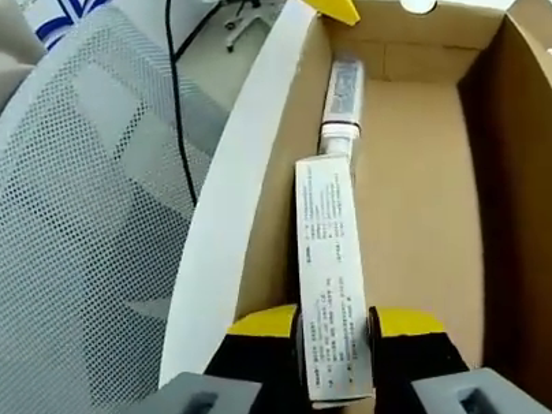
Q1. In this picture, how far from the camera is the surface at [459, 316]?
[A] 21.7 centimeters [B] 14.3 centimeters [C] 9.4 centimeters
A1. B

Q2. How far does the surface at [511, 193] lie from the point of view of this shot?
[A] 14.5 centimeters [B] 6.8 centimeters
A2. A

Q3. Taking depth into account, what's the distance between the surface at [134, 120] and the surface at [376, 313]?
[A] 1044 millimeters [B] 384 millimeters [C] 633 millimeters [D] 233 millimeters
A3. D

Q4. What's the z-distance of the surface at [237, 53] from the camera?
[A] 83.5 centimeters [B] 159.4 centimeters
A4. B

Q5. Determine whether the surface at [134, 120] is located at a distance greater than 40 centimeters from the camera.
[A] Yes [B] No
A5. B

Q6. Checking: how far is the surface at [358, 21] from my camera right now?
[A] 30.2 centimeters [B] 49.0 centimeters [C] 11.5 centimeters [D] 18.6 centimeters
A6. D

